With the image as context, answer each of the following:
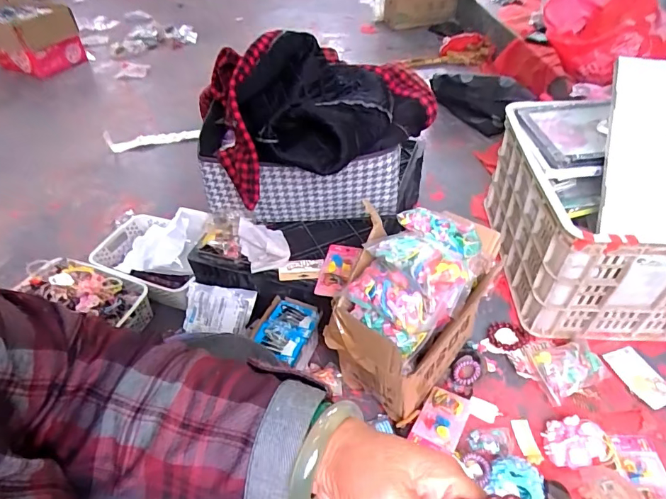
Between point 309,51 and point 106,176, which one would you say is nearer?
point 309,51

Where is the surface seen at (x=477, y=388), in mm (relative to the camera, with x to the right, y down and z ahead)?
(300, 288, 872)

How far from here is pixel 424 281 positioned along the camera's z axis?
633 mm

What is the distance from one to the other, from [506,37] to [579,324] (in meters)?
1.374

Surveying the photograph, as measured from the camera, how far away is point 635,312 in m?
0.855

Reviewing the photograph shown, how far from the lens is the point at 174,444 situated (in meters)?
0.265

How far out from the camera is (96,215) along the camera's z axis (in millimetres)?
1334

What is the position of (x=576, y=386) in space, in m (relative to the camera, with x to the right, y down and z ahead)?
(0.472, 0.266, 0.818)

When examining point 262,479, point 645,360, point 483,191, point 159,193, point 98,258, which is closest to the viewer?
point 262,479

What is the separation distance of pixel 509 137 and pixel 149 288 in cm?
94.5

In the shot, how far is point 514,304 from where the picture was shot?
3.236 feet

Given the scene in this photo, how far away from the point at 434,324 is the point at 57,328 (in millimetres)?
507

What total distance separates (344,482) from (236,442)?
77 mm

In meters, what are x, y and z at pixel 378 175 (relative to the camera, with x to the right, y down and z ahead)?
(0.091, -0.148, 0.841)

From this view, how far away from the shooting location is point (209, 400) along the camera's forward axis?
0.278 m

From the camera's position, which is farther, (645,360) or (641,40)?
(641,40)

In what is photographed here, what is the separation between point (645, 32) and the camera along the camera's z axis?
3.935ft

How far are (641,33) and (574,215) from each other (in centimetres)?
73.8

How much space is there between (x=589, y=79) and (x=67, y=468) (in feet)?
4.989

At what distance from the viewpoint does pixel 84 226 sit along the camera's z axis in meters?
1.345

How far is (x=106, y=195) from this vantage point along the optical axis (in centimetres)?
145.0

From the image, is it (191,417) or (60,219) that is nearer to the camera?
(191,417)

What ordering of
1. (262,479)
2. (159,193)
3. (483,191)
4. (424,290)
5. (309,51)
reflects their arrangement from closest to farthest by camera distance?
1. (262,479)
2. (424,290)
3. (309,51)
4. (483,191)
5. (159,193)
